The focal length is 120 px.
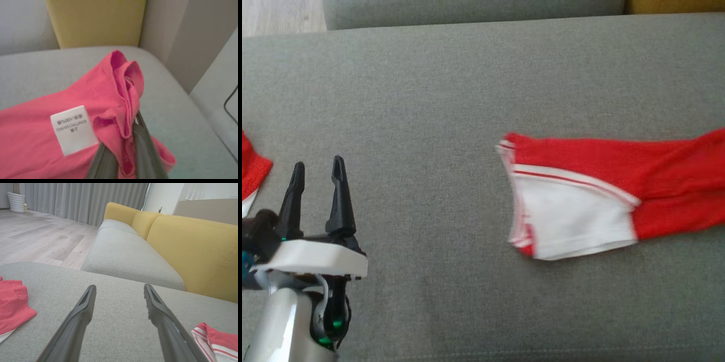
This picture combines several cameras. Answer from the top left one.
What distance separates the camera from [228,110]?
44.5cm

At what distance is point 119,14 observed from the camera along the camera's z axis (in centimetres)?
40.0

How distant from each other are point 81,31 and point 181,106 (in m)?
0.368

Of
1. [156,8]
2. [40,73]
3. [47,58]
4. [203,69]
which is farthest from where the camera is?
[203,69]

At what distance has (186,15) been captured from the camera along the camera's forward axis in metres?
0.306

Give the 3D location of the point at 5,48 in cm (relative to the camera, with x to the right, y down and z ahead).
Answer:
(-37.6, -13.8, 42.2)

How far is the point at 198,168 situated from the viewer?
156 mm

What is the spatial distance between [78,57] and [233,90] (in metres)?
0.539

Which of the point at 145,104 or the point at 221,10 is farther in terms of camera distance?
the point at 221,10

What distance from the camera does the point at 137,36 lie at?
18.74 inches

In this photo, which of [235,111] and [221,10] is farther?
[235,111]

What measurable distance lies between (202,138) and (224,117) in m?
0.410

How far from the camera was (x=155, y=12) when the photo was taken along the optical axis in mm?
399

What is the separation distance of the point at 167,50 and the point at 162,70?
0.095m

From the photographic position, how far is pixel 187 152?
171 millimetres

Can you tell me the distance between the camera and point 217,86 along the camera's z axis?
479mm

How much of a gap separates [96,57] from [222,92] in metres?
0.500

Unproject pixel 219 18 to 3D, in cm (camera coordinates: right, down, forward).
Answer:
(28.4, -20.2, 33.6)

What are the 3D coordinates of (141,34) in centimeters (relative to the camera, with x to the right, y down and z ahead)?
(8.9, -21.6, 49.4)

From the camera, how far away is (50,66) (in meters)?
0.292

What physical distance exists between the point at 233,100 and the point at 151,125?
0.435 metres

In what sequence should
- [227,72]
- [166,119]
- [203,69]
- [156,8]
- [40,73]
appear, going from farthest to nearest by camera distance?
1. [203,69]
2. [227,72]
3. [156,8]
4. [40,73]
5. [166,119]
